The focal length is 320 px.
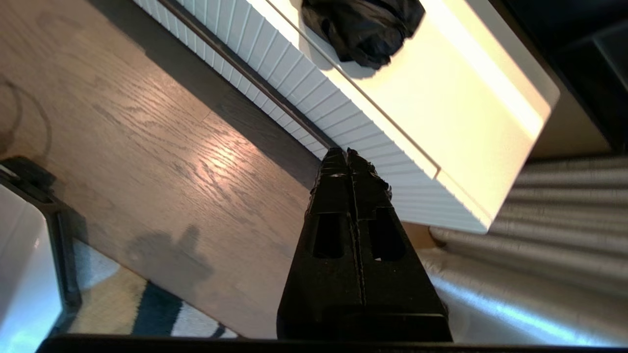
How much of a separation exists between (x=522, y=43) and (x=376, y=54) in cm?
34.7

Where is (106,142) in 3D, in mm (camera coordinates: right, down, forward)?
(-459, -77, 689)

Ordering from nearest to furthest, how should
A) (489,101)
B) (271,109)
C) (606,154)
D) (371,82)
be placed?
(371,82) < (489,101) < (271,109) < (606,154)

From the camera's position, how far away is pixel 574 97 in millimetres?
628

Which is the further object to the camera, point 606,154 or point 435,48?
point 606,154

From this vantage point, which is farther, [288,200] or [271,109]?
[288,200]

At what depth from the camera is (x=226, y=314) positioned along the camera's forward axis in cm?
74.7

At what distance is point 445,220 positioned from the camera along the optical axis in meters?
0.582

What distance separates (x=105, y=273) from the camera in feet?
2.199

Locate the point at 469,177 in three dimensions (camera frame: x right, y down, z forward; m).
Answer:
(0.238, 0.000, 0.487)

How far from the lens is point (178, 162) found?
0.736 meters

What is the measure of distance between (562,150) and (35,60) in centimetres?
120.4

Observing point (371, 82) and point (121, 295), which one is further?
point (121, 295)

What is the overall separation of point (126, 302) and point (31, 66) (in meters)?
0.534

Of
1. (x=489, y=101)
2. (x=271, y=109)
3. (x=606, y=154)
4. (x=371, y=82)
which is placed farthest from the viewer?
(x=606, y=154)

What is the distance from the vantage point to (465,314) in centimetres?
72.7

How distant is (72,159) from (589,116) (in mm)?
1087

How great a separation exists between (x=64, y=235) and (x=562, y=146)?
1.017 meters

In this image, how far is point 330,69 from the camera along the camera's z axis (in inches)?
16.44

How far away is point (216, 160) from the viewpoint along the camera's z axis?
0.764 m

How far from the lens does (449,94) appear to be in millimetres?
481

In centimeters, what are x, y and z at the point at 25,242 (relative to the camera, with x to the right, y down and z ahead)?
(-40.6, 9.1, 43.7)

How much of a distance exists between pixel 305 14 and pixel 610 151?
77.8cm
